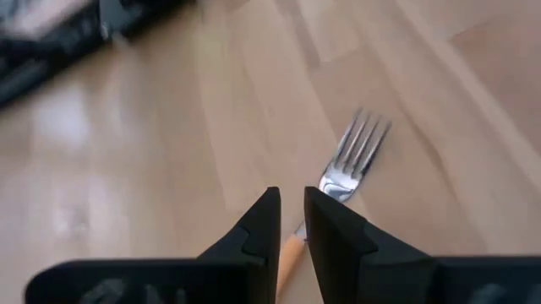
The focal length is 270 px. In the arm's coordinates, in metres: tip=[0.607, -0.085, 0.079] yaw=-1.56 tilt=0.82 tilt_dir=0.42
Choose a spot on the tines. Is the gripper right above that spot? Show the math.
Tines: at (355, 156)
Where the gripper would land: (334, 220)
Error right in the image ≈ 0.018 m
Error up in the image ≈ 0.042 m
Image right, in the arm's axes = (cos(yaw), sin(yaw)) = (cos(-1.56), sin(-1.56)) = (0.011, -1.000)
Image up, in the arm's axes = (-sin(yaw), cos(yaw)) = (1.000, 0.011)
Move = error right × image right + error up × image up = 0.018 × (0.011, -1.000) + 0.042 × (1.000, 0.011) = (0.042, -0.018) m
New position = tip + move = (0.607, -0.085) + (0.042, -0.018) = (0.649, -0.103) m
Distance to move = √(0.042² + (-0.018)²) = 0.046 m
Lined up (within 0.02 m)? 0.046 ≥ 0.02, so no
